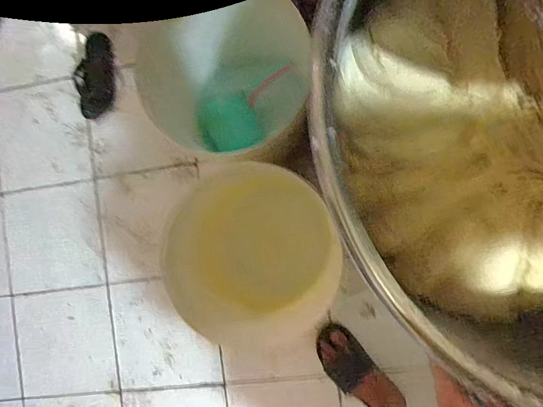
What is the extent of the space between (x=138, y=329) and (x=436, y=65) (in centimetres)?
94.3

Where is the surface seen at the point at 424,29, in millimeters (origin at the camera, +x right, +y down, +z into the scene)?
(157, -178, 374)

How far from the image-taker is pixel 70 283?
97.2 cm

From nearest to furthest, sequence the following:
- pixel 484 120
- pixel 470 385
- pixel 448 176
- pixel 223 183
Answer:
pixel 470 385
pixel 484 120
pixel 448 176
pixel 223 183

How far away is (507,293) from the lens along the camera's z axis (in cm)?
42.6

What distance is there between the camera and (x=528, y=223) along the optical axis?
0.40 metres

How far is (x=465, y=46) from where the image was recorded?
0.36m

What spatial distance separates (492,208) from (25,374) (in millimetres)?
1122

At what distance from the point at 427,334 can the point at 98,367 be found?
1019 mm

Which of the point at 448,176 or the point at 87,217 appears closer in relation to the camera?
the point at 448,176

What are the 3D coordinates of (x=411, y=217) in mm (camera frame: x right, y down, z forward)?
(167, 17, 436)

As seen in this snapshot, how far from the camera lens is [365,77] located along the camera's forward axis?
39.7 cm

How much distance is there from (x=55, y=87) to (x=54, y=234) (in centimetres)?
38.6

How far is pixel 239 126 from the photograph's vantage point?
0.87m

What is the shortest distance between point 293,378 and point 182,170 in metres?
0.65

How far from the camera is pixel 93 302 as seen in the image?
97.6cm

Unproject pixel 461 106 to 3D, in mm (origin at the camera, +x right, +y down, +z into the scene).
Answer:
(195, -99, 374)

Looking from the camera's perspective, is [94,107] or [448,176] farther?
[94,107]

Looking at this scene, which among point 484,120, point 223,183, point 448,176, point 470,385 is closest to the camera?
point 470,385

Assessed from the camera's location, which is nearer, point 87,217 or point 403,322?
point 403,322

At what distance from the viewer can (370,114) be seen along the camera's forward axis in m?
0.40

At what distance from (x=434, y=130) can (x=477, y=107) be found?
0.04 meters

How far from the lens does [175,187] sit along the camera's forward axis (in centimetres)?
94.7
